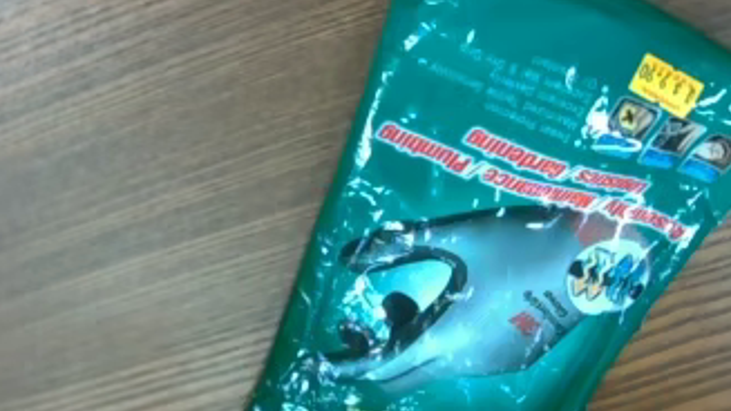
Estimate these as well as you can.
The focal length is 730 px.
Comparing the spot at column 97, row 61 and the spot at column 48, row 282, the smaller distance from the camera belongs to the spot at column 97, row 61.
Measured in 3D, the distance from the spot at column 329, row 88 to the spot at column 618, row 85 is 95 mm.
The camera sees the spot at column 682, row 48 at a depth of 227 mm.
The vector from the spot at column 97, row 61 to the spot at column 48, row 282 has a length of 96 mm.
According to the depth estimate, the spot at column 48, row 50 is 251 mm from the camera.
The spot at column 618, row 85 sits 230 mm from the camera.
